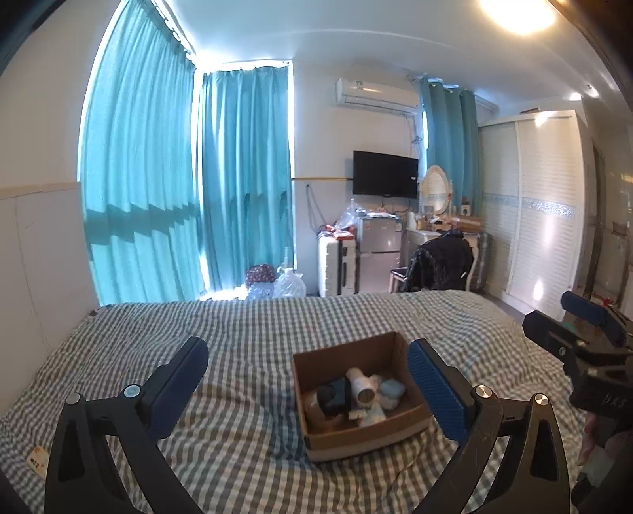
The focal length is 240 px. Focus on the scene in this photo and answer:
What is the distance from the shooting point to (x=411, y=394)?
0.398 meters

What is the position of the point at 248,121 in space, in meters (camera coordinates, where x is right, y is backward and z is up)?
(-0.583, -2.030, 1.477)

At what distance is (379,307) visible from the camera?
72.2 centimetres

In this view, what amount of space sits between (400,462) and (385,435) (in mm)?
75

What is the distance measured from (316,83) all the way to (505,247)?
8.806 ft

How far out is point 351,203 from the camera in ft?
7.382

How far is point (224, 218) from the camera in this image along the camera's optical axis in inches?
89.38

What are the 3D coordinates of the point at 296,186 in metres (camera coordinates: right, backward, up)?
(-0.100, -2.225, 0.815)

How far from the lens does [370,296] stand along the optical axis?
78.0cm

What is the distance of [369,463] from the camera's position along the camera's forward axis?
29.7 cm

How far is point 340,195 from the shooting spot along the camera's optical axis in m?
2.278

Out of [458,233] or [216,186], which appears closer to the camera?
[458,233]

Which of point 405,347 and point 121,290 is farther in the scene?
point 121,290

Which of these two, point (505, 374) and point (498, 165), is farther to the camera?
point (498, 165)

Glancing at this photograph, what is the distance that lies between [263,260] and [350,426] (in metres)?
2.266

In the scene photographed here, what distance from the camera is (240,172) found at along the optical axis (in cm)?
218.8

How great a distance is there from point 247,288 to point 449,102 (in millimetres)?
3156

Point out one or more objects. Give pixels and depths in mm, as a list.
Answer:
- small fridge [378,253]: 2091 mm
- checked bed [237,328]: 653 mm
- brown cardboard box [340,360]: 457 mm
- white suitcase [336,267]: 2049 mm
- white bottle [362,386]: 383 mm
- black jacket [439,265]: 1351 mm
